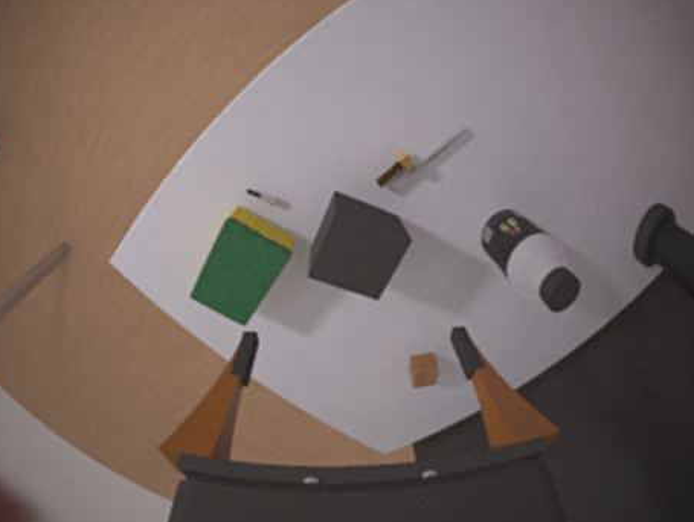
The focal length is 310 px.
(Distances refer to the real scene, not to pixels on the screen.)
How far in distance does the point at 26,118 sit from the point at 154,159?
0.81 meters

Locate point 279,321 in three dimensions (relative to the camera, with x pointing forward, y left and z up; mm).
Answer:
(320, 70, -63)

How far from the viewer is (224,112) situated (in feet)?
0.71

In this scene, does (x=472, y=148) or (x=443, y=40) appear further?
(x=472, y=148)

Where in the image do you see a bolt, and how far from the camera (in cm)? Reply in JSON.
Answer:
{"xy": [395, 168], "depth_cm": 23.8}

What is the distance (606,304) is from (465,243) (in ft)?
0.91

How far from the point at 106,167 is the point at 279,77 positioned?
121.6cm

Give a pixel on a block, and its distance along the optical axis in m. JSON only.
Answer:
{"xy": [357, 246], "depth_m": 0.225}

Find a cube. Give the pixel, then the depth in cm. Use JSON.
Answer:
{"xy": [423, 370], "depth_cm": 33.1}

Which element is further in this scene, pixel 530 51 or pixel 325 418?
pixel 325 418

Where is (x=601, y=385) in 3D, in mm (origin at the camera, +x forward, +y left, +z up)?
(409, -467, -222)

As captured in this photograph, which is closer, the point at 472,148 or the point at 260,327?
the point at 472,148

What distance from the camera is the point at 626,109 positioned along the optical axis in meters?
0.21

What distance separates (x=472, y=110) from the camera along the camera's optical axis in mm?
226

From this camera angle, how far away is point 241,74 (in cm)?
87.1

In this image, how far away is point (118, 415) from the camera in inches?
71.76

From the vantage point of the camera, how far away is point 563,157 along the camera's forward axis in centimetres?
24.5

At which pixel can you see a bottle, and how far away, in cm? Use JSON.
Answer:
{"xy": [526, 257], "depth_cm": 20.1}

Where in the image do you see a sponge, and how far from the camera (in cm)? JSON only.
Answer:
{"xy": [241, 266], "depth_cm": 24.8}

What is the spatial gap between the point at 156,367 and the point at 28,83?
167.0cm

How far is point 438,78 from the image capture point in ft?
0.70

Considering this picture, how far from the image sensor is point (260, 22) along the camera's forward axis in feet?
2.58
